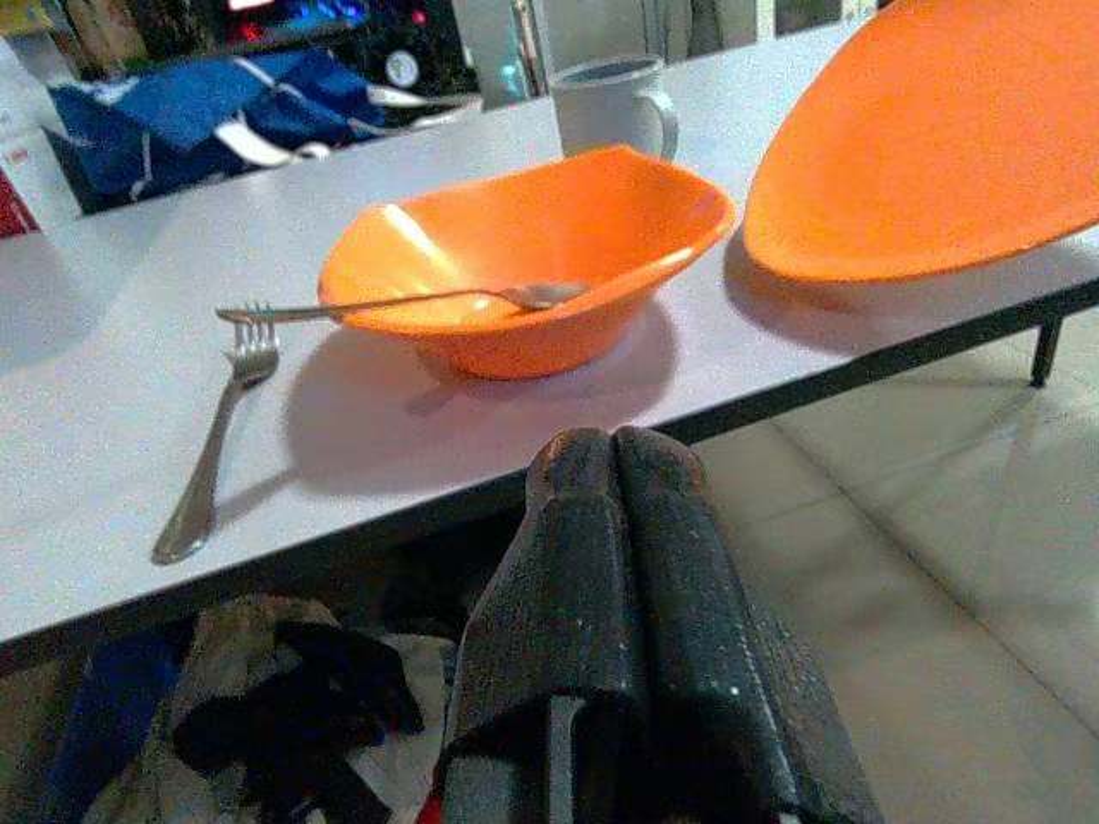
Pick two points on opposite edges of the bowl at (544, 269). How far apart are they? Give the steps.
Physical span ≈ 15.5 cm
Edges: (341, 321), (734, 221)
Span in pixels = √((734 − 341)² + (321 − 221)²) = 406 px
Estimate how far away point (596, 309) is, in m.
0.250
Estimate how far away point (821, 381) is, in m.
0.279
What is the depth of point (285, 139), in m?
0.901
